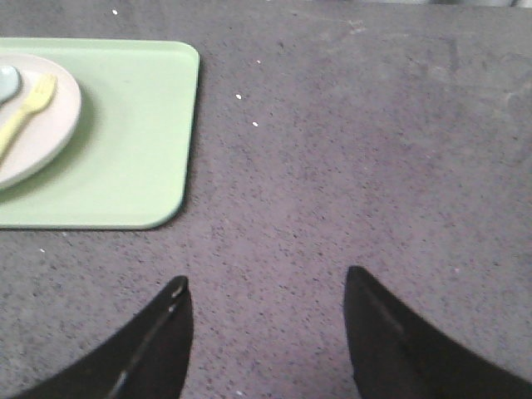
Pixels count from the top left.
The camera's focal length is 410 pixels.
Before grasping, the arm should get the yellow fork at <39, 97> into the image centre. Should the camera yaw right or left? left
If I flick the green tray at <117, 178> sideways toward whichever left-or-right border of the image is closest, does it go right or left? left
